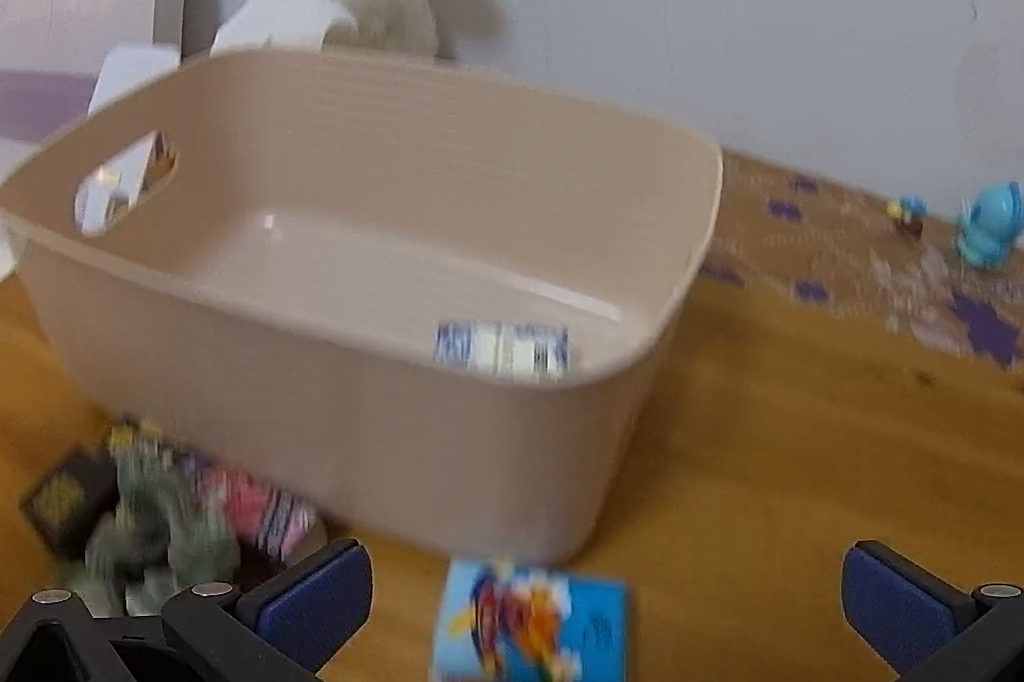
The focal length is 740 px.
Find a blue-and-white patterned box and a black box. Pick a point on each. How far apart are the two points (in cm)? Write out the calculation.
Blue-and-white patterned box: at (502, 348), depth ≈ 34.0 cm
Black box: at (62, 501), depth ≈ 22.8 cm
Offset across the image ≈ 17.8 cm
Depth offset = 34.0 - 22.8 = 11.2 cm
Total distance = √(offset across the image² + depth offset²) = √(17.8² + 11.2²) = 21.0 cm
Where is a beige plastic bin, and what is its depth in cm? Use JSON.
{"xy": [445, 416], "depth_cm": 20.5}
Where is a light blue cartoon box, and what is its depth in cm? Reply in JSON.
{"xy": [531, 635], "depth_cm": 24.1}
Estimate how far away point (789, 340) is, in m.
0.42
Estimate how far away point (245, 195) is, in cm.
40.4
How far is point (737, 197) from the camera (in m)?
0.54
